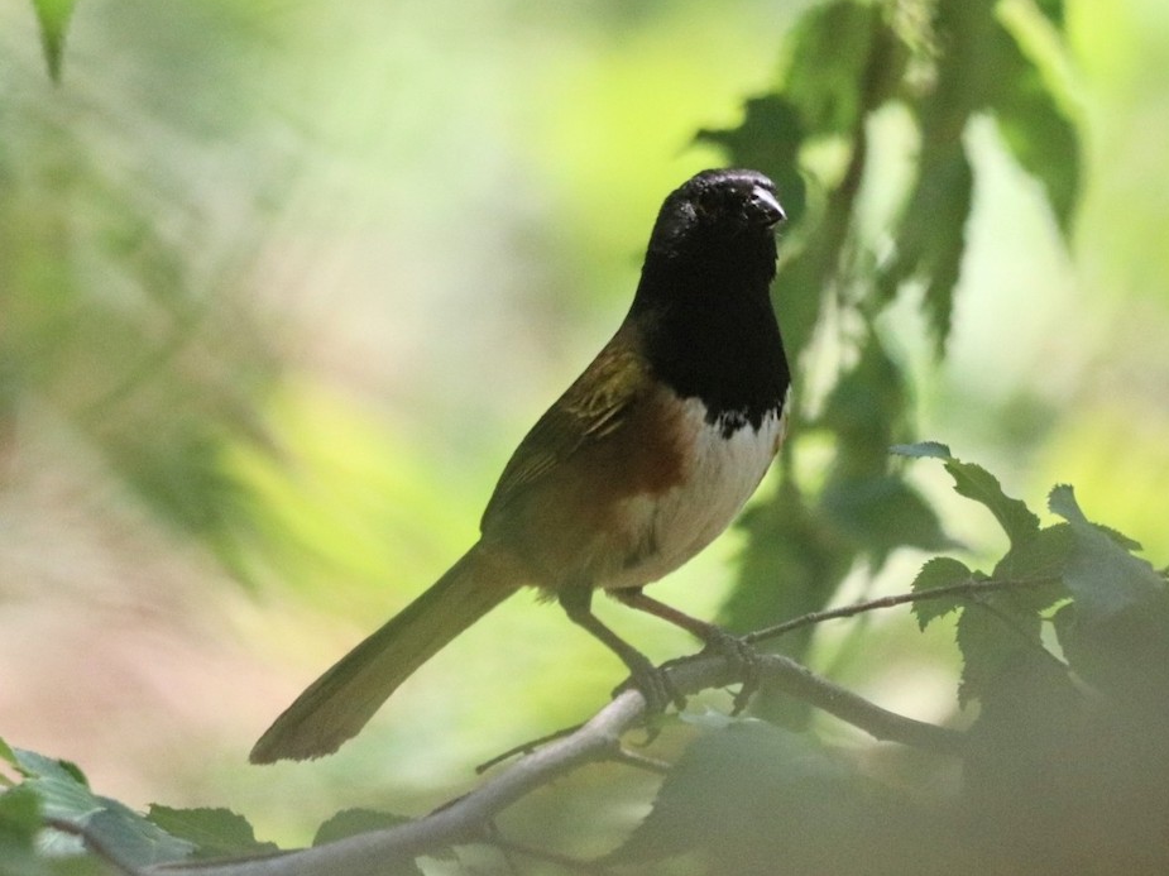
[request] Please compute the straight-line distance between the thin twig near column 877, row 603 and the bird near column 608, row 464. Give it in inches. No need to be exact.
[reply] About 7 in, straight-line.
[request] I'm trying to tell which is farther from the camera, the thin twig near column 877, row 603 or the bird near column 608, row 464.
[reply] The bird is deeper.
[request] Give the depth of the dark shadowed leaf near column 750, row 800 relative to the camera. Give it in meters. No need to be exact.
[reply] The depth is 0.46 m.
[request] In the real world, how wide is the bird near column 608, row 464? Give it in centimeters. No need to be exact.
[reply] It measures about 8 cm.
